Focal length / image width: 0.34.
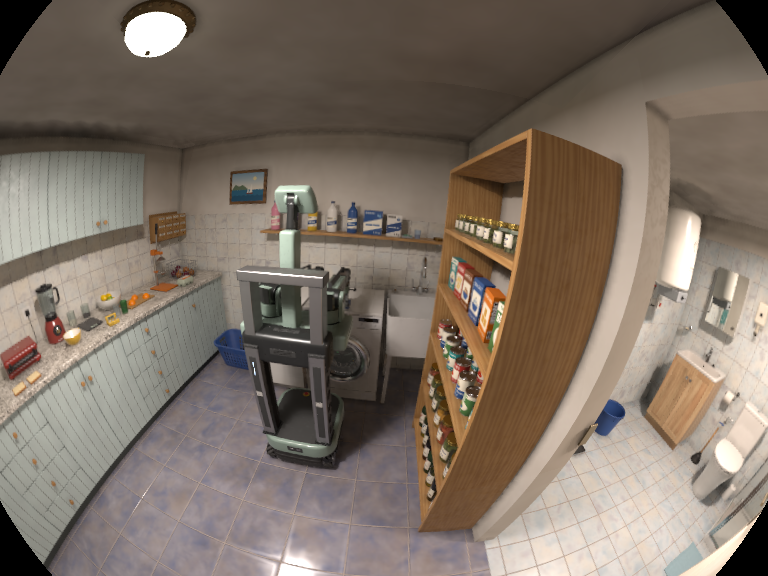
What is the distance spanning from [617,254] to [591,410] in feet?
1.594

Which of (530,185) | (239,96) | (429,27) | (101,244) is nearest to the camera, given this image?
(530,185)

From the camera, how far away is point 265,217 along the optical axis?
2240 mm

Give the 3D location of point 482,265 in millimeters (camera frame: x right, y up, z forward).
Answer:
(577, 132, 1474)

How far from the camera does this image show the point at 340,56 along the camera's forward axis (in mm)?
781

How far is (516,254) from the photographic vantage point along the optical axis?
22.55 inches

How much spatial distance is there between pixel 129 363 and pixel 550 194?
2391 mm

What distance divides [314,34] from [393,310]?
81.80 inches

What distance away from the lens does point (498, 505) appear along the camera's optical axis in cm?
88.0

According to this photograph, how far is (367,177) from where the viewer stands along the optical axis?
2122mm

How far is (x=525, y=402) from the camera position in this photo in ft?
2.284

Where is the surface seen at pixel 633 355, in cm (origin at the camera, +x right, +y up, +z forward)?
(244.7, -66.2, 171.3)

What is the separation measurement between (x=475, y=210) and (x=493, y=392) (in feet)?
3.385

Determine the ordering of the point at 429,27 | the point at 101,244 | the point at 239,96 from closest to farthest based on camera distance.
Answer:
the point at 429,27 → the point at 239,96 → the point at 101,244

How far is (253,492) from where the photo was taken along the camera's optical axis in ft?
3.776

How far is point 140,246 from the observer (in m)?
1.715

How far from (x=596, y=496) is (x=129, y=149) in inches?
182.45

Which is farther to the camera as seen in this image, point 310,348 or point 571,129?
point 310,348

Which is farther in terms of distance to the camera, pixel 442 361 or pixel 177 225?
pixel 177 225

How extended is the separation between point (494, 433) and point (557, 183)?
2.538 feet

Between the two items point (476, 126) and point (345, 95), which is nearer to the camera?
point (345, 95)

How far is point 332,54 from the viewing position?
29.97 inches

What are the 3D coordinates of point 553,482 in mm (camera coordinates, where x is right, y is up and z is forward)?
(1219, -1399, 1259)
